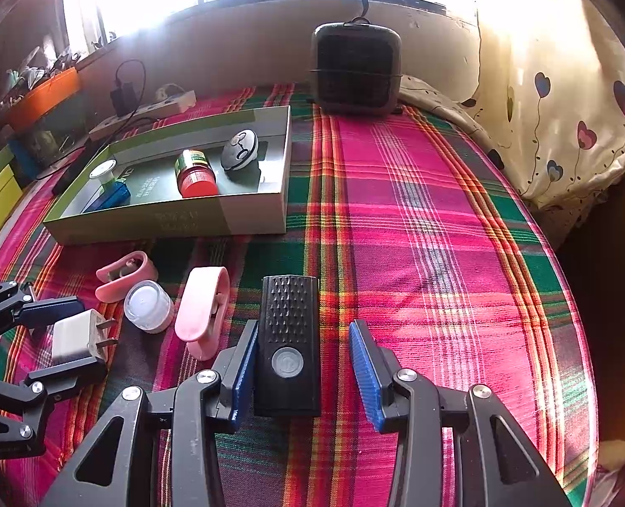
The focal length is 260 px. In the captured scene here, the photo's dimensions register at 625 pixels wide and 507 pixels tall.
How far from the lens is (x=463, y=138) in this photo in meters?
0.292

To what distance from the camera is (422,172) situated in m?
0.220

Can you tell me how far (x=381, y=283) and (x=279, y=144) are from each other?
0.580ft

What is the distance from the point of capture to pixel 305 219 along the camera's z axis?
0.589 feet

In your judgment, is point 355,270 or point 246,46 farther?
point 246,46

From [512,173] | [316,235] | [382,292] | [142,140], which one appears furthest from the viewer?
[512,173]

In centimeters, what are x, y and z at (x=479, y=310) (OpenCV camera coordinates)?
(10.2, 3.4, 13.1)

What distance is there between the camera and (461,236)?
16.7 centimetres

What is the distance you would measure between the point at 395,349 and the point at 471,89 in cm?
50.4

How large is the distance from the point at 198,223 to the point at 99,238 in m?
0.105

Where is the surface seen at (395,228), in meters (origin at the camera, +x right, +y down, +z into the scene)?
(0.057, -0.018, 0.173)

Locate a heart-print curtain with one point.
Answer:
(557,107)

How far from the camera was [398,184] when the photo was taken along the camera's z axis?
208 millimetres

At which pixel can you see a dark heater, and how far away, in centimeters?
[355,65], 25.7 centimeters

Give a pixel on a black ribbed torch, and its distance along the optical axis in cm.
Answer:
(289,341), 10.5 cm

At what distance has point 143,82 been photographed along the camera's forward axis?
397mm

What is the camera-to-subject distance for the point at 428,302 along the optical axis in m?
0.136

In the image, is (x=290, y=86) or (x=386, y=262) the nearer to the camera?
(x=386, y=262)

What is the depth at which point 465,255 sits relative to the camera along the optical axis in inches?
6.20
